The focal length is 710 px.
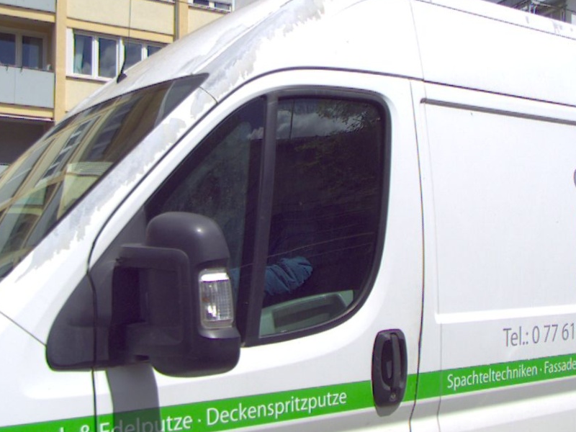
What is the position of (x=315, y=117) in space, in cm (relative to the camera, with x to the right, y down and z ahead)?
(10, -36, 274)

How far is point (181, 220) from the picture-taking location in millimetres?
3941

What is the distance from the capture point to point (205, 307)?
7.04ft

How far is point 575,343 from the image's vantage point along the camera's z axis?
2.72 metres

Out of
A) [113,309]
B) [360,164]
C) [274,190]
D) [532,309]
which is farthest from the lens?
[274,190]

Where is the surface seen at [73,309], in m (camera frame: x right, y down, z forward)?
(-0.80, 0.34, 2.56)

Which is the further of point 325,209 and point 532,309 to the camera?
point 532,309

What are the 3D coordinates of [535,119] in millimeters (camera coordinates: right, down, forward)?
(906, -336, 2726)

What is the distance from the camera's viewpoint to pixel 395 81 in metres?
2.57

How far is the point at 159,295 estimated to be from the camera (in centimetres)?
234

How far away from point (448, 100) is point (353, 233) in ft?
2.02

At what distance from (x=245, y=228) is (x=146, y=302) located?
1.62 meters

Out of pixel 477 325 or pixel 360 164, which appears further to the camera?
pixel 477 325

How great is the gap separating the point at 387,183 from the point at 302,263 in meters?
0.40

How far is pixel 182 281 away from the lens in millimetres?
2354

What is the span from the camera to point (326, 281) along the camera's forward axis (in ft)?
6.94

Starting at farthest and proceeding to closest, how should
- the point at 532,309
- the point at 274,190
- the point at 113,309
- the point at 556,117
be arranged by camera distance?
the point at 274,190 → the point at 556,117 → the point at 532,309 → the point at 113,309

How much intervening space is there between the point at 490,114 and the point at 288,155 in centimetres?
163

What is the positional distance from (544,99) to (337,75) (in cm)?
79

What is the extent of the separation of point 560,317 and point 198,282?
53.5 inches

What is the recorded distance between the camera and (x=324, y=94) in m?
2.83

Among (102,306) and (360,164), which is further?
(102,306)

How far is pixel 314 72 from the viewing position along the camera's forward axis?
10.8 ft
